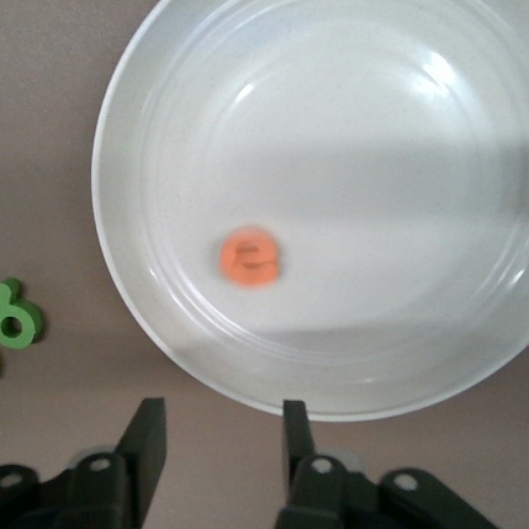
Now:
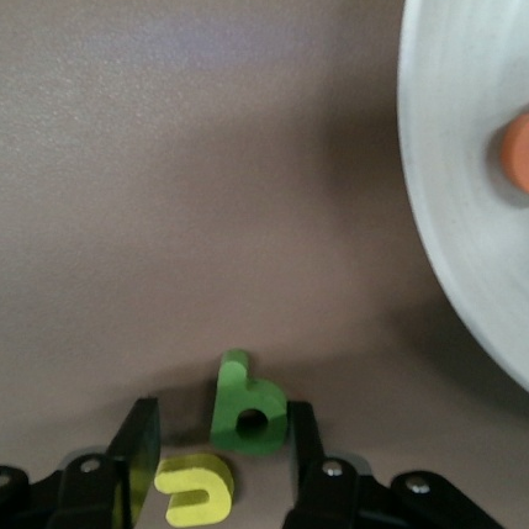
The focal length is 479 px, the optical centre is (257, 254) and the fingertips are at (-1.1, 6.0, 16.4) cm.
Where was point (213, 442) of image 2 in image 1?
out of view
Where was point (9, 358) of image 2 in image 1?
out of view
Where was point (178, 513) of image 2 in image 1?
out of view
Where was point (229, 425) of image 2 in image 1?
out of view
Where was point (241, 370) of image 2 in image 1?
[7, 290]
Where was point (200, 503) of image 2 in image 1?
out of view
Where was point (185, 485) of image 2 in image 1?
out of view
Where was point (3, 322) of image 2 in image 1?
out of view
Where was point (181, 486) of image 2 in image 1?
out of view
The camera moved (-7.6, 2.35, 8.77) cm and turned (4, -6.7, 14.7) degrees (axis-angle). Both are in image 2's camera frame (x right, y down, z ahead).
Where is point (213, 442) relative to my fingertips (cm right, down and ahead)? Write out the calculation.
Match in image 1: out of view, so can't triangulate
Depth ≈ 15.2 cm
Right of the camera = (x − centre x) × depth ÷ focal length = (213 − 257) × 15.2 ÷ 479 = -1.4 cm
Down from the camera = (y − centre y) × depth ÷ focal length = (442 − 254) × 15.2 ÷ 479 = 6.0 cm
From the fingertips = (right, down, depth) − fingertips = (-1.4, 6.0, 15.2) − (-1.1, 6.0, 16.4) = (-0.3, 0.0, -1.2) cm
Between the fingers? yes
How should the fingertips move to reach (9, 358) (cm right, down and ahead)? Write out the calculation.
Match in image 1: out of view, so can't triangulate
Depth ≈ 15.8 cm
Right of the camera = (x − centre x) × depth ÷ focal length = (9 − 257) × 15.8 ÷ 479 = -8.2 cm
Down from the camera = (y − centre y) × depth ÷ focal length = (358 − 254) × 15.8 ÷ 479 = 3.4 cm
From the fingertips = (right, down, depth) − fingertips = (-8.2, 3.4, 15.8) − (-1.1, 6.0, 16.4) = (-7.1, -2.6, -0.6) cm
Between the fingers? no
